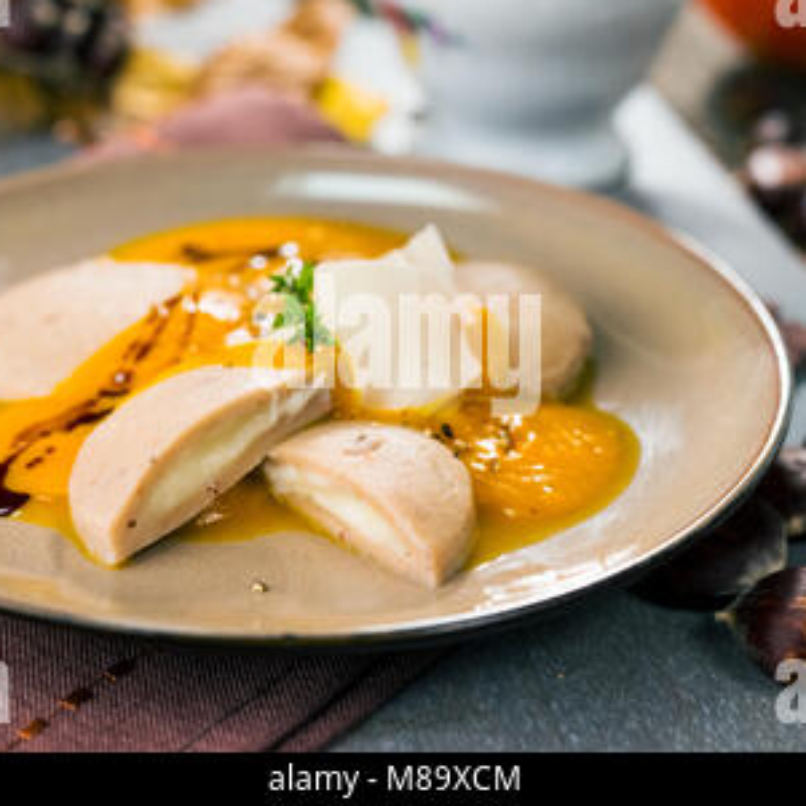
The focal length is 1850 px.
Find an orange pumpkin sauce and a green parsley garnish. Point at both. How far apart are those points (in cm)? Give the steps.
Orange pumpkin sauce: pixel (223, 330), depth ≈ 45.2 cm
Green parsley garnish: pixel (301, 306), depth ≈ 42.7 cm
Offset across the image ≈ 2.1 cm
Depth offset = 45.2 − 42.7 = 2.5 cm
Distance = √(offset across the image² + depth offset²) = √(2.1² + 2.5²) = 3.3 cm
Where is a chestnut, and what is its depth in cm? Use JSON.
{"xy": [804, 625], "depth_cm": 38.9}
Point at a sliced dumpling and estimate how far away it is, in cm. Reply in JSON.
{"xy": [180, 451], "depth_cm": 39.8}
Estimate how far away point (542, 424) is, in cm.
43.2
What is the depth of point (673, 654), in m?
0.399
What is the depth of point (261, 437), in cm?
41.2
